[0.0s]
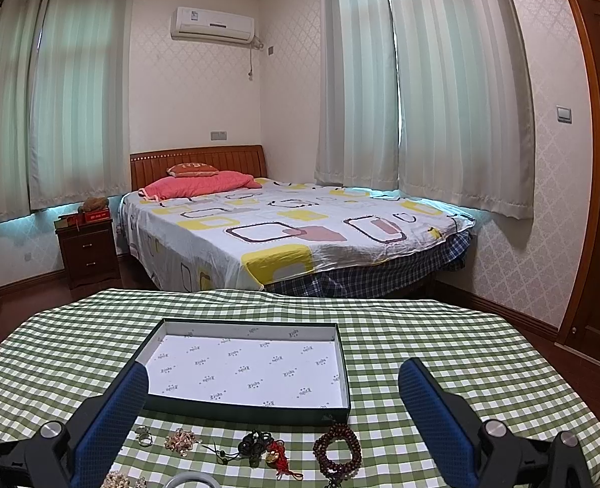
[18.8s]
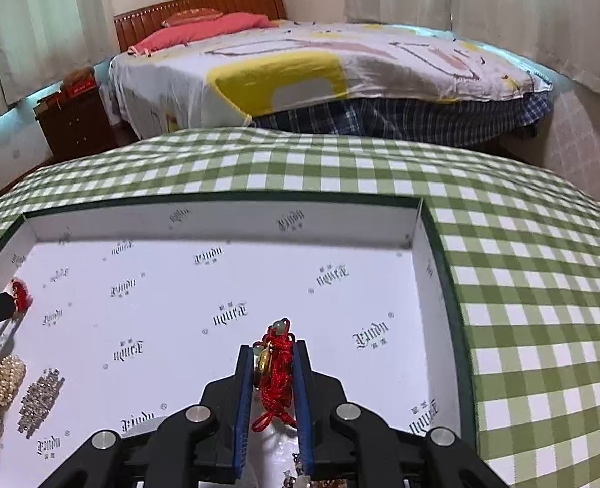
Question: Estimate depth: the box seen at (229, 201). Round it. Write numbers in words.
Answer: Eighteen centimetres

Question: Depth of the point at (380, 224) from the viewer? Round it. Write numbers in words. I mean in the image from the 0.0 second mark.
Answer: One hundred thirty-three centimetres

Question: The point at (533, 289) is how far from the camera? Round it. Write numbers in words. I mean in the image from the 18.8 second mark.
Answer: Sixteen centimetres

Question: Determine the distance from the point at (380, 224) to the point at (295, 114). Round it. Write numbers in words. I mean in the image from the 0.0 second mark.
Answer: One hundred eighty-four centimetres

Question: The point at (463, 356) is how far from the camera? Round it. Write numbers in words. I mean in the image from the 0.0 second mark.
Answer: Forty-nine centimetres

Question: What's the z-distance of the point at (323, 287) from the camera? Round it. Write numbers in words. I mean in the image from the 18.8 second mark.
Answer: Seventeen centimetres

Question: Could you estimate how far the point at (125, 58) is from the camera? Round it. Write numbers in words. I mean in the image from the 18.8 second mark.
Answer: One hundred forty-seven centimetres

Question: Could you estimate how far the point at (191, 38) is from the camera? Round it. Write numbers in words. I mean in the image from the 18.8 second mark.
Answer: One hundred fifty centimetres

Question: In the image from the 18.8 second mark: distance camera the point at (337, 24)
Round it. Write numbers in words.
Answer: One hundred fifty-eight centimetres

